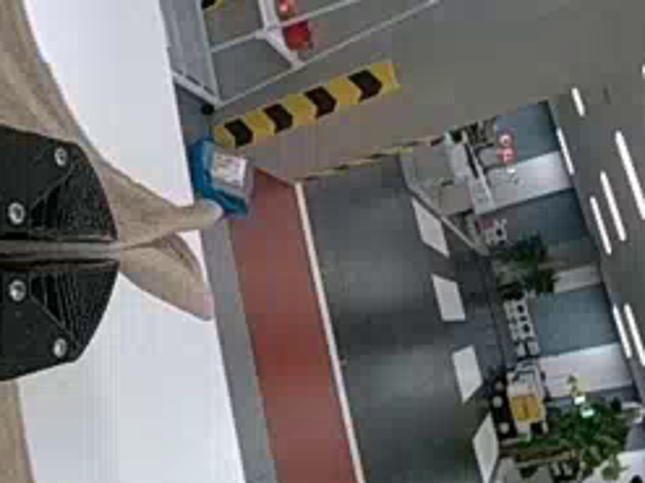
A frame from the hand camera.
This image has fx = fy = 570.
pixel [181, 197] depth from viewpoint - 0.52 m.
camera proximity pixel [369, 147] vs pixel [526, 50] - Pixel [526, 50].
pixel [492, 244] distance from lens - 12.91 m.
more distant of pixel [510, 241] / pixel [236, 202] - Pixel [510, 241].
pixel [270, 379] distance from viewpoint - 2.40 m.
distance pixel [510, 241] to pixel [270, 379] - 11.28 m.
